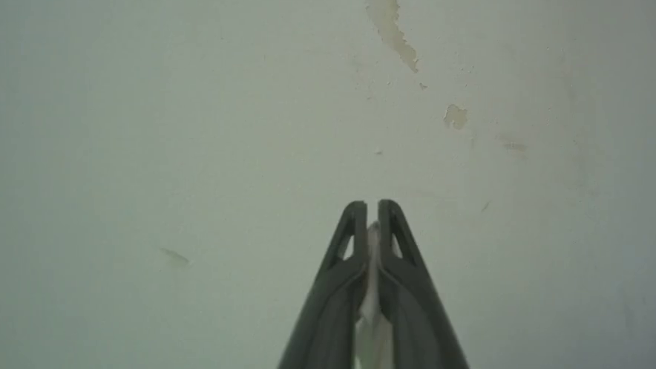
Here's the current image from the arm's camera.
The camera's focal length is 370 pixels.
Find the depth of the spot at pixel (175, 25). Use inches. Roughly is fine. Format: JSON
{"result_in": 10}
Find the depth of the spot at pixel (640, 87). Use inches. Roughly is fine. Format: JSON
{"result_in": 12}
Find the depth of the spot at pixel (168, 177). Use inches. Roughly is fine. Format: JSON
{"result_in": 11}
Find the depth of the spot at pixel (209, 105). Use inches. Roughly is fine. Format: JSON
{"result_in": 11}
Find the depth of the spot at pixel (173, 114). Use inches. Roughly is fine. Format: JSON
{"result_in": 11}
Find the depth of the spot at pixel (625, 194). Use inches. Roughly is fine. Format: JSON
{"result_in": 12}
